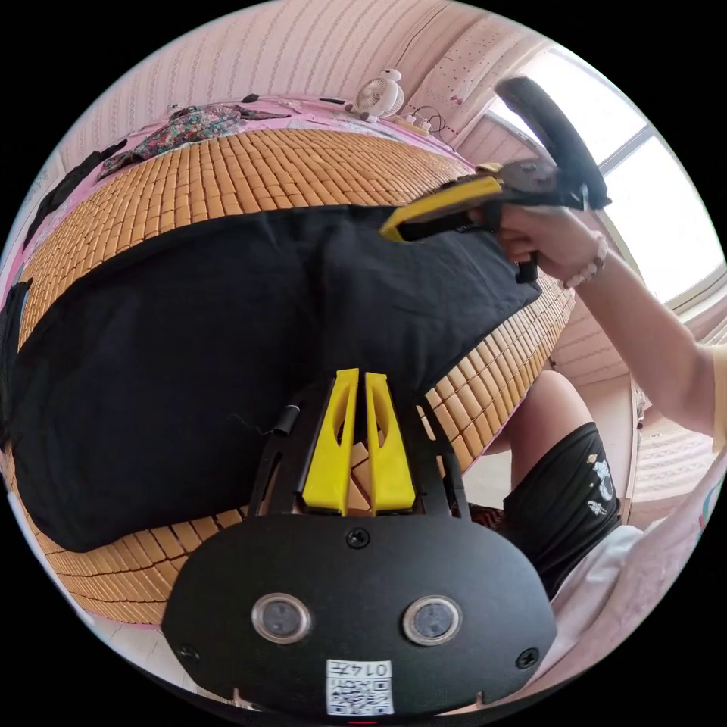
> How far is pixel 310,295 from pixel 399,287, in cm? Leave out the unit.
10.3
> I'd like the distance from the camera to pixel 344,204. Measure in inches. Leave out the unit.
10.5
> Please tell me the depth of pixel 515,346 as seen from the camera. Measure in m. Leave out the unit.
0.291
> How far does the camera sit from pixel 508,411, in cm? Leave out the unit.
24.7
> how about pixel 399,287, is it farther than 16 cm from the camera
yes
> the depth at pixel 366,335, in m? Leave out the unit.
0.198
